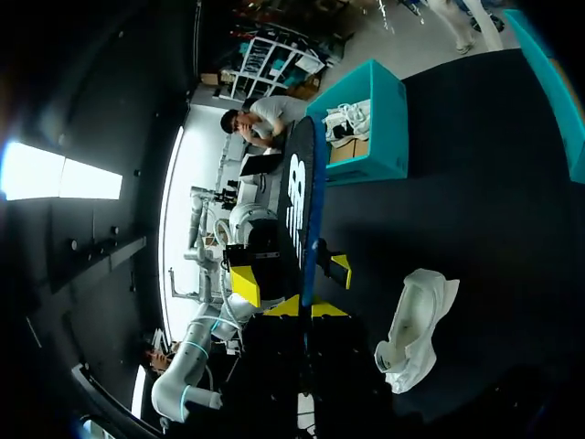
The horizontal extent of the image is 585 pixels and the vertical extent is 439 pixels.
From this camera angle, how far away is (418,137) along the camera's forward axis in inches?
14.65

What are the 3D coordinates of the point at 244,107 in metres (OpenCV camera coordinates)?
(-1.443, -2.721, 3.676)

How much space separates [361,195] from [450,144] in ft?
0.974

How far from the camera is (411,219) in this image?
0.384 meters

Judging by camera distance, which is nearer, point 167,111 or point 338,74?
point 338,74

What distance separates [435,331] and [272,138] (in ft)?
5.705

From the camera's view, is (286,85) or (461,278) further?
(286,85)

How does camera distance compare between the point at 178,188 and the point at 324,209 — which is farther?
the point at 178,188

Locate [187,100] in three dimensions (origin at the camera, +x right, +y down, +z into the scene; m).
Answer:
(-2.968, -3.114, 3.340)

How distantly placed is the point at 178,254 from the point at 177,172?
6.593 feet

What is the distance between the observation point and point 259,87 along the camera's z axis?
11.475ft

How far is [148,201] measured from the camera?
340.5cm

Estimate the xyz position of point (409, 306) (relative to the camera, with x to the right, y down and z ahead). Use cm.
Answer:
(18.2, 14.4, 28.2)

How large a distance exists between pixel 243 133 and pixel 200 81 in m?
4.175

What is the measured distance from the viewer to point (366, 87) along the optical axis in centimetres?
44.6

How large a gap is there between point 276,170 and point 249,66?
2.948 m

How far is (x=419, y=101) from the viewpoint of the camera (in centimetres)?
35.9

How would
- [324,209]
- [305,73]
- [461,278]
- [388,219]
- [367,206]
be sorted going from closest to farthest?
[461,278], [388,219], [367,206], [324,209], [305,73]

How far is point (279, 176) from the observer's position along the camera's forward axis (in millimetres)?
1285

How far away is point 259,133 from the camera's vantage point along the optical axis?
5.171 feet

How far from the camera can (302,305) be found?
9.9 centimetres

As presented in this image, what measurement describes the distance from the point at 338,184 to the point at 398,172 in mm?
267

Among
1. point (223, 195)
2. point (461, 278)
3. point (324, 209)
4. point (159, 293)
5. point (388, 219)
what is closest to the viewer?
point (461, 278)
